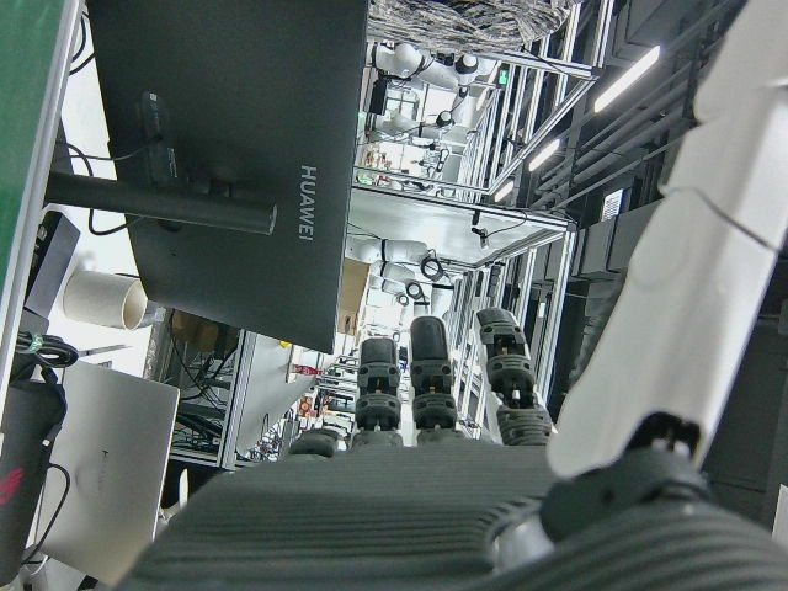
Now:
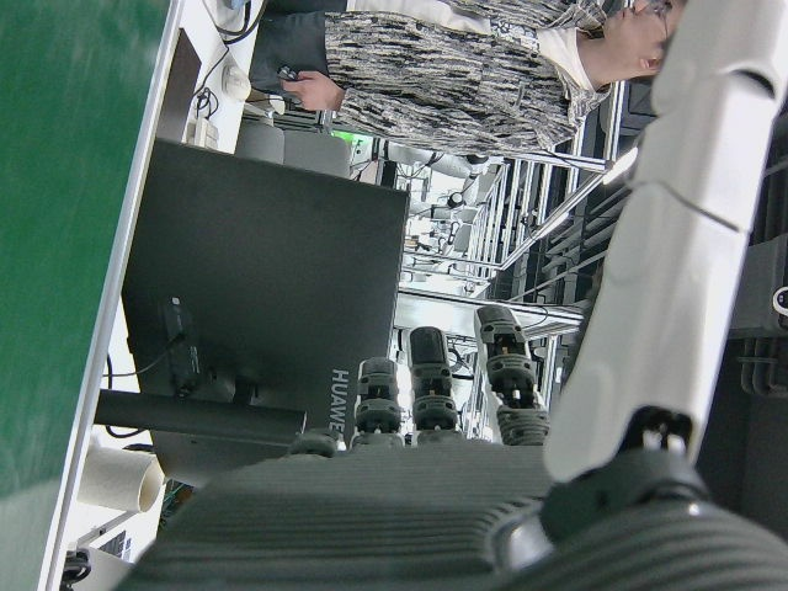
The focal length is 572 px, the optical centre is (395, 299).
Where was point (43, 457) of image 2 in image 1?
[28, 38]
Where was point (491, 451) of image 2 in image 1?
on the gripper
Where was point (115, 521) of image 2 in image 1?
[102, 349]
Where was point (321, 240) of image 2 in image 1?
[290, 21]
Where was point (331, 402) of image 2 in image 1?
[301, 201]
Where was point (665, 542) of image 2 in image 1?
on the gripper
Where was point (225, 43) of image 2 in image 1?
out of view
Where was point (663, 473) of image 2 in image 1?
on the gripper
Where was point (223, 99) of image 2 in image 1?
out of view
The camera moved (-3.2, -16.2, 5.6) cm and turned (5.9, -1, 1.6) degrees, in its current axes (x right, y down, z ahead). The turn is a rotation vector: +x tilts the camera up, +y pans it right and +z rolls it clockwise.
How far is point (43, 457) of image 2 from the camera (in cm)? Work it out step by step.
Match in image 1: (28, 38)
Lens distortion: small
With the camera's turn undone = (28, 38) rotated by (-5.9, 1, -1.6) degrees = (50, 118)
Parallax in y = 118 - 457 = -339 px
Pixels from centre = 118 - 299 = -181 px
Depth = (focal length * move down - pixels from centre * move ahead) / parallax = (572 * (-16.2) - (-181) * 5.6) / (-339) = (-9266.4 - (-1013.6)) / (-339) = -8252.8 / (-339) = 24.3 cm
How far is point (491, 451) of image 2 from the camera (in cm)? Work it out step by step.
Match in image 1: it moves with the camera, so can't triangulate
Depth ~ 10.9 cm
